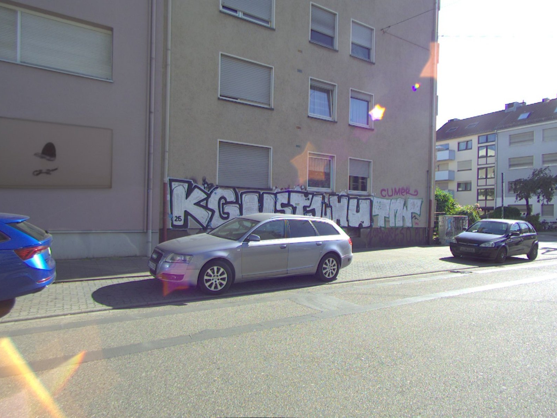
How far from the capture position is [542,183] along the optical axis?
1386 inches

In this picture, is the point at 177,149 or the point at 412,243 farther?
the point at 412,243

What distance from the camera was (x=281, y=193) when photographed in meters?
12.5

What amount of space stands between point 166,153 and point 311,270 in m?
5.58

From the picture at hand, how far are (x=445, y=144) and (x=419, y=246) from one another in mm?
42520

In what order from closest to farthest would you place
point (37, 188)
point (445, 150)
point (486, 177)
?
1. point (37, 188)
2. point (486, 177)
3. point (445, 150)

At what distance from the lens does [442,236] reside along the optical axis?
17608 mm

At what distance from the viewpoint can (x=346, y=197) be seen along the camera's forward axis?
1425 cm

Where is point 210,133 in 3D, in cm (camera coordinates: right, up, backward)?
(-221, 234, -1096)

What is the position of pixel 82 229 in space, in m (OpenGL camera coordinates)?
(-5.26, -0.52, -8.93)

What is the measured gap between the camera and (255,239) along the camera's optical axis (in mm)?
6859

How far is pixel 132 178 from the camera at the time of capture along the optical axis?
9.58 m

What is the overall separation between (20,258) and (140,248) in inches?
196

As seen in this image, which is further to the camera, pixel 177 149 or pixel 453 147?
pixel 453 147

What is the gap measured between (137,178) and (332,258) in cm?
588

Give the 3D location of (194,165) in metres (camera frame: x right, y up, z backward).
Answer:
(-2.67, 1.32, -10.67)

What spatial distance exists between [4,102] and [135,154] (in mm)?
3198

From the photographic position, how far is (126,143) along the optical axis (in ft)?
31.1

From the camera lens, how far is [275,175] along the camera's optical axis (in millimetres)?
12384

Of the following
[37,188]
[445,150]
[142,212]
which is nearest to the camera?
[37,188]

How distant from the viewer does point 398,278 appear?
8.32 metres

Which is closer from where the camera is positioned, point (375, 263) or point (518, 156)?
point (375, 263)

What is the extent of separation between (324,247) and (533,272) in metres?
6.08
